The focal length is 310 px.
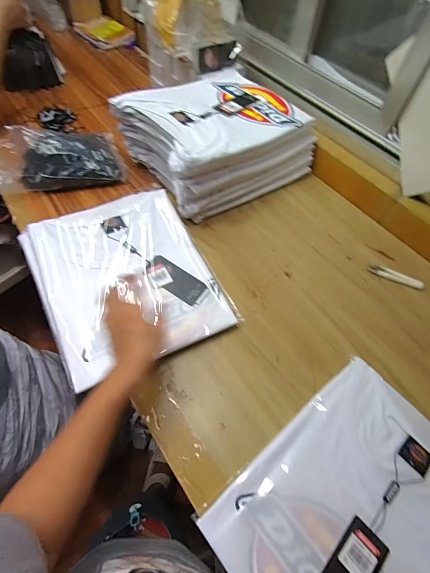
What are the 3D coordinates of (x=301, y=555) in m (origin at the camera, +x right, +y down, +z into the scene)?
(0.099, 0.308, 0.351)

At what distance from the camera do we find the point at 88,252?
1.765ft

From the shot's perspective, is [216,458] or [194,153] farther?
[194,153]

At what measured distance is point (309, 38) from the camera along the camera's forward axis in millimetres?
697

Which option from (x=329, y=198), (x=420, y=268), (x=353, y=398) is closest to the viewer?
(x=353, y=398)

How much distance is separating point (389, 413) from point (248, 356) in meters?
0.21

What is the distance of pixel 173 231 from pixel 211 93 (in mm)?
357

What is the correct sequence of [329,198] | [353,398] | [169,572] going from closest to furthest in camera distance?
1. [169,572]
2. [353,398]
3. [329,198]

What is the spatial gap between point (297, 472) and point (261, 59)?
86.5cm

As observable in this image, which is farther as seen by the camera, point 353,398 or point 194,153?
point 194,153

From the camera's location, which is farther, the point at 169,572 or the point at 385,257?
the point at 385,257

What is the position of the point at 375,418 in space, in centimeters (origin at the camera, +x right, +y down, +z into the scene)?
(22.8, 18.6, 43.4)

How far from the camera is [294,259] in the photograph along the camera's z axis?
605 mm

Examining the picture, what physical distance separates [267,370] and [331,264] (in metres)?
0.26

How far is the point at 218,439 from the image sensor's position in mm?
423

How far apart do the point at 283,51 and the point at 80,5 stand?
89.3 centimetres

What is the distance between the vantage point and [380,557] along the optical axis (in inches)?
13.96

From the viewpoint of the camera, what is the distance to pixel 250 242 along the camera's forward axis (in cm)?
61.8

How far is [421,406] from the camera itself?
47.3cm

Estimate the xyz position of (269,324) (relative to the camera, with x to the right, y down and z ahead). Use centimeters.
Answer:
(9.4, 6.5, 52.6)

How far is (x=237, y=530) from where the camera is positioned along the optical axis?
0.36 meters

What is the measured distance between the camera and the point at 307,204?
0.69m

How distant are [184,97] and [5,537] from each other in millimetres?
743
